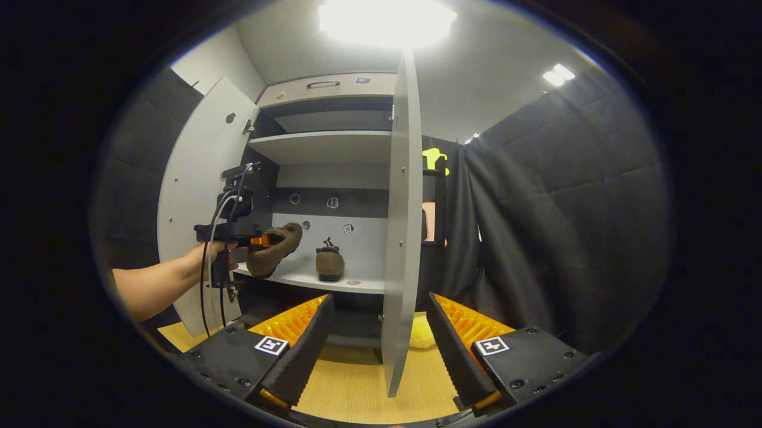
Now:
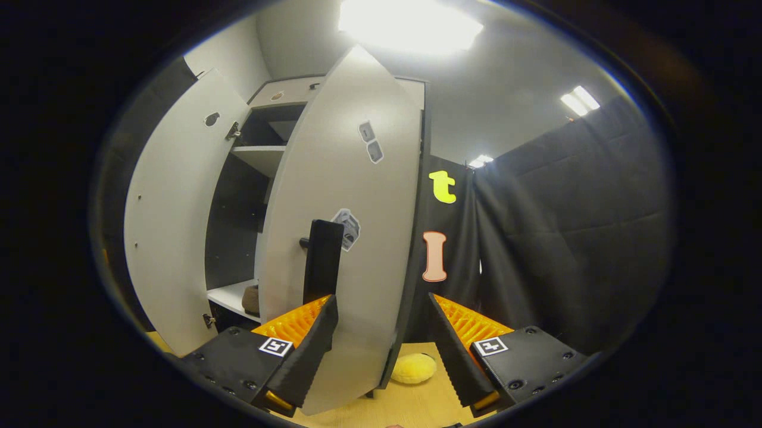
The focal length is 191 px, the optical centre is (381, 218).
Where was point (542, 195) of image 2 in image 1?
[525, 161]
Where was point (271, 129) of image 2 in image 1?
[276, 123]
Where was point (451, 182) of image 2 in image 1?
[444, 157]
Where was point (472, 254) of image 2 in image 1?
[470, 222]
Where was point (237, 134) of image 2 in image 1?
[251, 129]
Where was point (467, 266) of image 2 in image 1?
[466, 233]
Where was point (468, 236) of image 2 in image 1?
[464, 205]
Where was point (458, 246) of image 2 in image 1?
[456, 215]
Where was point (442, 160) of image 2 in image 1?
[433, 139]
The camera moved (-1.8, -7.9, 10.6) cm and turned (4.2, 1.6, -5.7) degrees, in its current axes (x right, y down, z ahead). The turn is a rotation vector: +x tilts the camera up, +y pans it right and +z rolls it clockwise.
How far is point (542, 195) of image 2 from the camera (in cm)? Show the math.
Same point in image 1: (525, 161)
Lens distortion: too large to triangulate
Depth by eye ≈ 65.9 cm
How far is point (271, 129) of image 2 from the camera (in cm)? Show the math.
Same point in image 1: (276, 123)
Lens distortion: too large to triangulate
Depth by eye ≈ 49.6 cm
